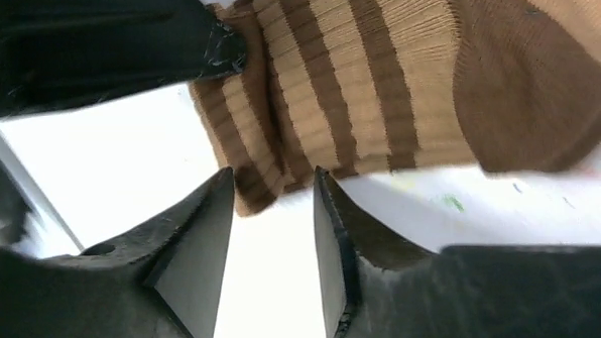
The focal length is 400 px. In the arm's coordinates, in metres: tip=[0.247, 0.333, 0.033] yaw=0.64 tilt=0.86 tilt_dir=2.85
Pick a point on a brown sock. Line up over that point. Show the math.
Brown sock: at (430, 36)
Going straight down, the gripper lands at: (292, 170)
Gap right in the image: about 0.052 m
Gap up in the image: about 0.053 m
Image right, in the arm's axes = (cos(yaw), sin(yaw)) = (cos(0.64), sin(0.64)) = (0.802, 0.597)
Image up, in the arm's axes = (-sin(yaw), cos(yaw)) = (-0.597, 0.802)
Move = gap right * image right + gap up * image up = 0.052 * (0.802, 0.597) + 0.053 * (-0.597, 0.802) = (0.010, 0.074) m
Goal = tip + move = (0.247, 0.333) + (0.010, 0.074) = (0.257, 0.407) m
Distance to move = sqrt(0.010^2 + 0.074^2) = 0.075 m
Already lined up (within 0.02 m)? 0.075 >= 0.02, so no
